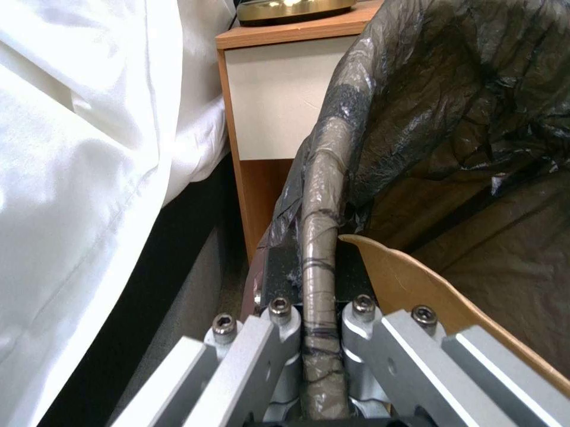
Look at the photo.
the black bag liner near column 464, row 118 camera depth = 187 mm.
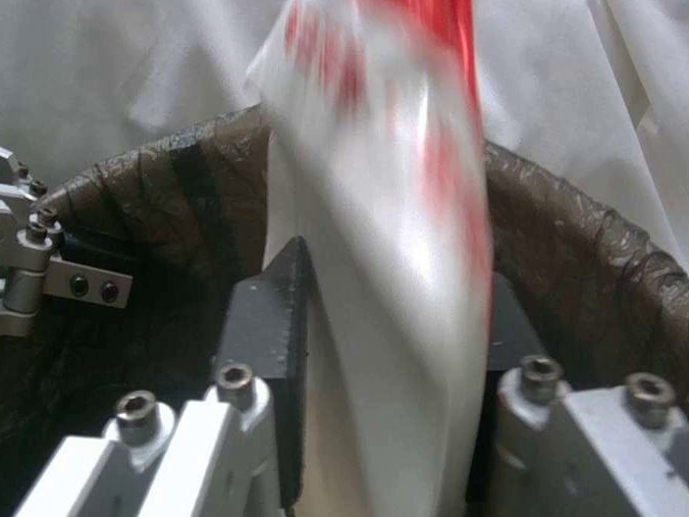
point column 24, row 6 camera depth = 272 mm.
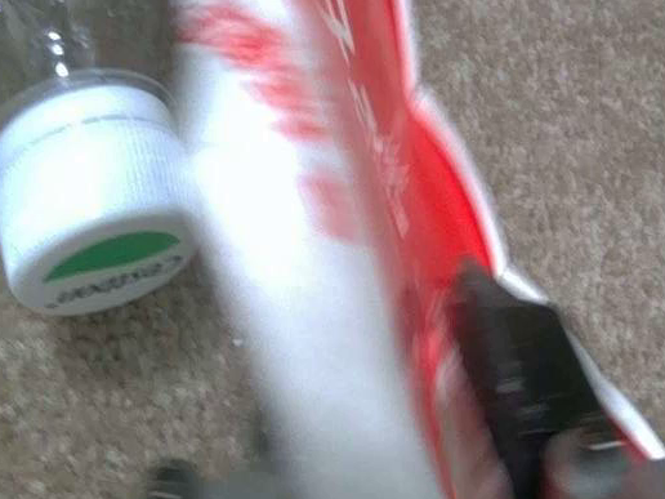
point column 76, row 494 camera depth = 135 mm.
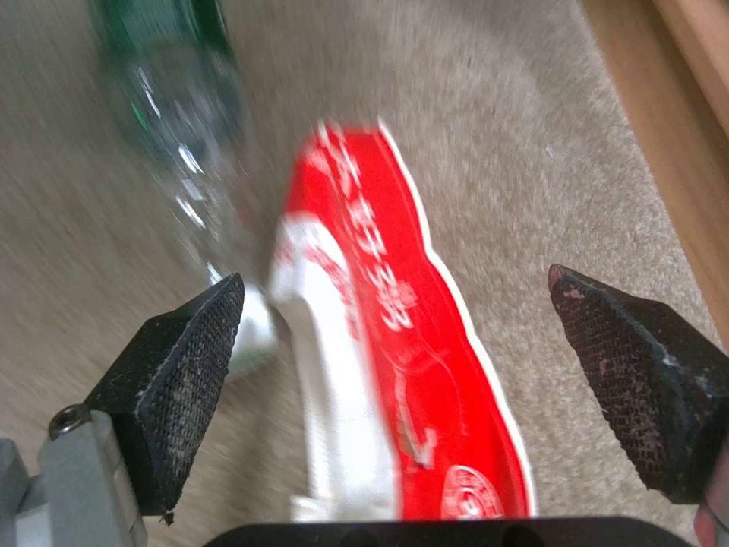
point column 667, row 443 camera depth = 76 mm.
